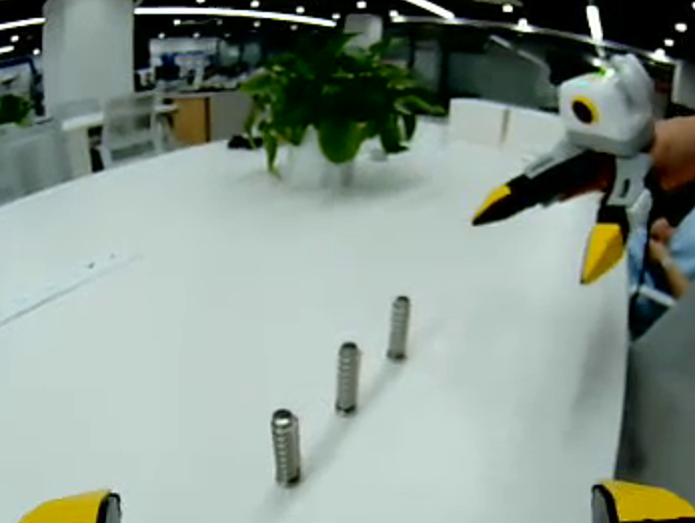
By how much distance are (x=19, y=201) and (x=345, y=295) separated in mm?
895

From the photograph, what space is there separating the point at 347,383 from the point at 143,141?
123.32 inches

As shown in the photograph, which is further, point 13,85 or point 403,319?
point 13,85

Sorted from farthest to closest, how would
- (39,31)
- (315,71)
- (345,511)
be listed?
(39,31) → (315,71) → (345,511)

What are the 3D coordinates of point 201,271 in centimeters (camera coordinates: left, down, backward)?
(17.7, 1.0, -49.4)

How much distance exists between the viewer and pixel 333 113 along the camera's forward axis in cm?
71.1

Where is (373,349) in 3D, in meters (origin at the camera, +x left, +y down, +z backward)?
(-0.023, 0.078, -0.371)

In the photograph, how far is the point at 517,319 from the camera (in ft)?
1.388

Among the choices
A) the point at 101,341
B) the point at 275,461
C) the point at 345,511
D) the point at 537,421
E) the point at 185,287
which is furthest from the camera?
the point at 185,287

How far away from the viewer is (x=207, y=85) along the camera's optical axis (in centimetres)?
559.7

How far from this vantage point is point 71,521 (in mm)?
67

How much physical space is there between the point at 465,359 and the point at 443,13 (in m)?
6.559

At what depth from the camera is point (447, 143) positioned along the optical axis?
1.430 meters

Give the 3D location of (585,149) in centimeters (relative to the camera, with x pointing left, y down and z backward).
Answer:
(-21.7, -10.7, -33.8)

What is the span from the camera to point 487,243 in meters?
0.608

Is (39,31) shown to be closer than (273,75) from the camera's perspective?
No

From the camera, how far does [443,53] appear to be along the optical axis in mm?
5653

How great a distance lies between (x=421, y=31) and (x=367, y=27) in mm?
831

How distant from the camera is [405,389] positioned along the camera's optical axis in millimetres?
325

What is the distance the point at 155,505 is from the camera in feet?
0.696

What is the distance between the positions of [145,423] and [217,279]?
226mm

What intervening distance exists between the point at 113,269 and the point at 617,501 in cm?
55.9
